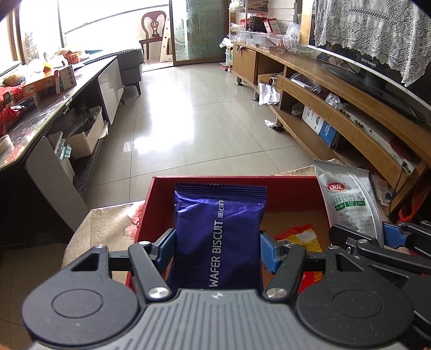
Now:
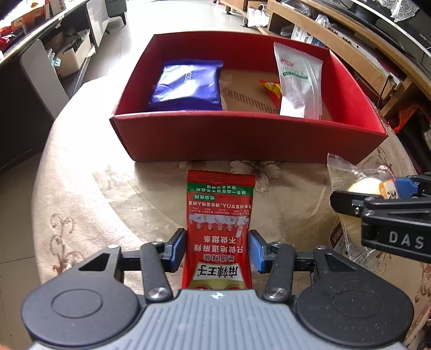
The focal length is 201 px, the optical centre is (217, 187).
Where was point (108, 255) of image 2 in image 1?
on the gripper
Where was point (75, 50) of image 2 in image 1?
[86, 133]
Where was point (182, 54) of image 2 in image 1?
hidden
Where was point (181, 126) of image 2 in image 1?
hidden
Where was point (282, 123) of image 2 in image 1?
hidden
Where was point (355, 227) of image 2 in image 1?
out of view
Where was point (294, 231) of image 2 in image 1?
out of view
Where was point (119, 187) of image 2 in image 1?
hidden
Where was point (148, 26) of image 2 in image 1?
[161, 100]
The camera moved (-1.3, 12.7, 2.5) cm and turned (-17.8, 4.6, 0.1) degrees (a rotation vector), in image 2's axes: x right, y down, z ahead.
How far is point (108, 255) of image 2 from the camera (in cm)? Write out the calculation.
Same point in image 1: it moves with the camera, so can't triangulate
Estimated depth ≈ 8.3 cm
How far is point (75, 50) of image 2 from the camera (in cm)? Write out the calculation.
Same point in image 1: (86, 133)
Lens distortion: too large to triangulate
Estimated depth ≈ 46.7 cm
